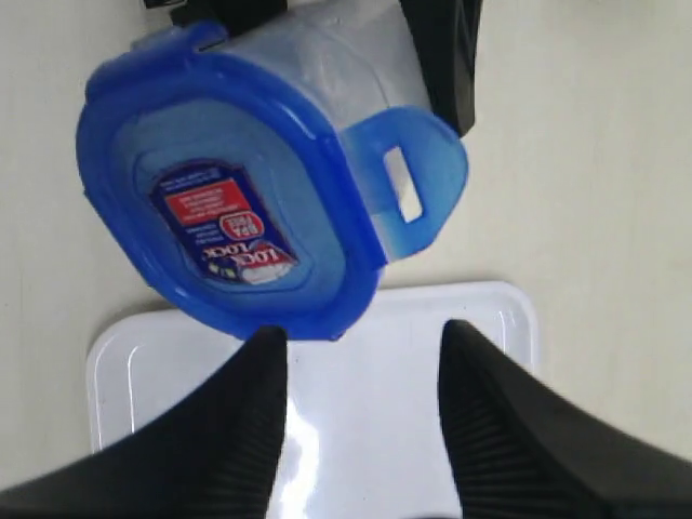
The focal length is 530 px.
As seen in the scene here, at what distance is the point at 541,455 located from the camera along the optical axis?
0.213 feet

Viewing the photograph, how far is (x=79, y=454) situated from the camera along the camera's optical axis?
29.3 centimetres

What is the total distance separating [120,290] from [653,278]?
0.351 m

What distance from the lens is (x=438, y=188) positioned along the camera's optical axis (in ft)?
0.453

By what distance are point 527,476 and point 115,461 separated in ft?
0.164

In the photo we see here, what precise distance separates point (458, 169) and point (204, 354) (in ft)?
0.699

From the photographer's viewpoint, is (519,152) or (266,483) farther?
(519,152)

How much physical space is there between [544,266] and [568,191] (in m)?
0.052

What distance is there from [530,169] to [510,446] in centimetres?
30.2

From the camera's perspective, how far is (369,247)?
12.9cm

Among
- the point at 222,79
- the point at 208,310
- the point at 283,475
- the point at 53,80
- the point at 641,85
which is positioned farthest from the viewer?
the point at 641,85

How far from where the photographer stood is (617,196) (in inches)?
14.46

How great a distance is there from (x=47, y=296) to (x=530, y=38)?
12.65 inches

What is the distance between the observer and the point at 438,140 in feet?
0.446

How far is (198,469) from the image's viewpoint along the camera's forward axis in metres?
0.061

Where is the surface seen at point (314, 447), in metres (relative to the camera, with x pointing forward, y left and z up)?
(0.324, 0.019, -0.127)

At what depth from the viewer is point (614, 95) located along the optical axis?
36.1cm

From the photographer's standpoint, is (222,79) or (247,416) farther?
(222,79)

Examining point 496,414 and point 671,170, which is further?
point 671,170

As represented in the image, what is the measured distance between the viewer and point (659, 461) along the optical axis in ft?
0.208

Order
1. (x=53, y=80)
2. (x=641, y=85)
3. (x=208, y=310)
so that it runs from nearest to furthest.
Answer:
(x=208, y=310), (x=53, y=80), (x=641, y=85)

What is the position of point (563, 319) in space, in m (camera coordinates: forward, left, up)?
(0.363, -0.148, -0.056)

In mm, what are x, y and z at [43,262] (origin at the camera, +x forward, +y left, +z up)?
(279, 156, -13)
